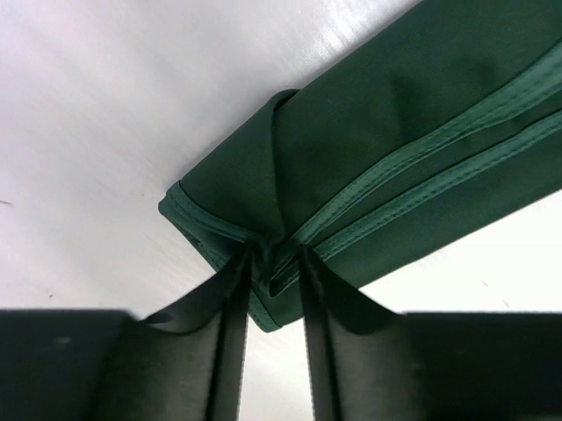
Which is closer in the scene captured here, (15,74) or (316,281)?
(316,281)

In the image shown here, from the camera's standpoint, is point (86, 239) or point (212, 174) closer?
point (212, 174)

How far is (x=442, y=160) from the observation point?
0.448 feet

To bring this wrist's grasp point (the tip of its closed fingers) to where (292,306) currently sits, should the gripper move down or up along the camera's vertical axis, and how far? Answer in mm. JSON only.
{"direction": "down", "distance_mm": 27}

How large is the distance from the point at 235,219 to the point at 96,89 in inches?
3.03

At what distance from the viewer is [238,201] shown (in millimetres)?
140

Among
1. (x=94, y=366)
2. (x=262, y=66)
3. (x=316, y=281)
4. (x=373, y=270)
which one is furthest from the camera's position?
(x=373, y=270)

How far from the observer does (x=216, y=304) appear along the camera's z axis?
8.4cm

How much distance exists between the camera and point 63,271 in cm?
17.4

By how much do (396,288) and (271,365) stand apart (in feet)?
0.279

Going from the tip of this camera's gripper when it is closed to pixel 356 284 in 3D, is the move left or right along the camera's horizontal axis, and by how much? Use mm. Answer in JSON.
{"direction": "right", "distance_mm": 39}

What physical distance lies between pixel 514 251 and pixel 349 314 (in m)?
0.132

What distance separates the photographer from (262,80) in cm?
13.6

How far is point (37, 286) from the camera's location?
17.8cm

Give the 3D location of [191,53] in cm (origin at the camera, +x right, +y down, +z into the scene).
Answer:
(-3.5, -6.1, 13.2)

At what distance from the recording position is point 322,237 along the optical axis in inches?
5.84

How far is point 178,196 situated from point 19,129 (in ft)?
0.244

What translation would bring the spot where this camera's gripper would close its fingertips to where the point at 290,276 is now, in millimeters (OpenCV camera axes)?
(7, 11, 5)

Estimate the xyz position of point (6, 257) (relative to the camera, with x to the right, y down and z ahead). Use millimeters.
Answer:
(-138, 23, 171)

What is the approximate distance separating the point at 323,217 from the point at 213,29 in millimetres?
84

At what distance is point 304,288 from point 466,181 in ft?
0.260

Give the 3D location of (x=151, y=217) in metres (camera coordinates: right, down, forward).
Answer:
(-0.061, 0.002, 0.161)

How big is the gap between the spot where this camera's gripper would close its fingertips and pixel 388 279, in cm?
6.4

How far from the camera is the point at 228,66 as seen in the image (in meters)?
0.134

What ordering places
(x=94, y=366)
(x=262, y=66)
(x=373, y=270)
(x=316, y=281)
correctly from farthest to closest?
(x=373, y=270) → (x=262, y=66) → (x=316, y=281) → (x=94, y=366)

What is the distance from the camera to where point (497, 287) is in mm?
175
